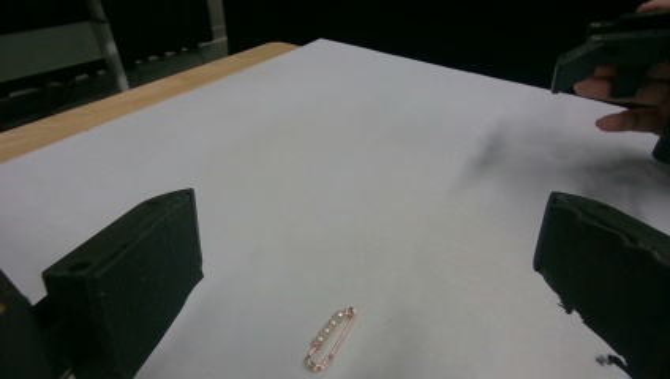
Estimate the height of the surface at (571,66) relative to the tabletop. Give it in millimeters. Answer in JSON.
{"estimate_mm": 94}
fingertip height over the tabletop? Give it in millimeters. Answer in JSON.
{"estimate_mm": 90}
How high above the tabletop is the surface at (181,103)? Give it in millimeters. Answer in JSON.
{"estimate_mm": 0}
